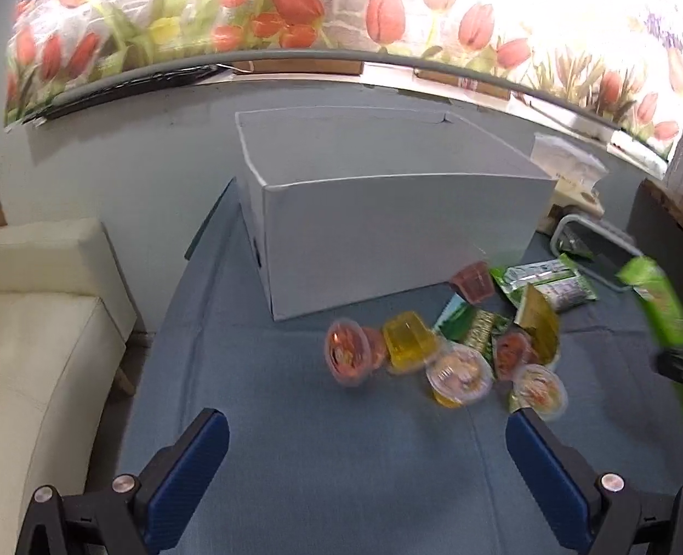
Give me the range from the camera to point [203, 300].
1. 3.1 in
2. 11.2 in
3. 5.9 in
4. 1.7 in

2. 11.2 in

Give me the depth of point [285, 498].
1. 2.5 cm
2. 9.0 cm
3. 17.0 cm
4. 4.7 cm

3. 17.0 cm

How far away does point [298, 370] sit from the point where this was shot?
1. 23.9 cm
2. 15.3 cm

1. 23.9 cm

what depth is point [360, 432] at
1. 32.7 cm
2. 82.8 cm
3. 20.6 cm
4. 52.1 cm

3. 20.6 cm

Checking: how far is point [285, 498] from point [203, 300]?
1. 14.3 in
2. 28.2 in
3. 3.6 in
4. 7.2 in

4. 7.2 in

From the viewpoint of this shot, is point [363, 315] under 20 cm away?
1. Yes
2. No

2. No

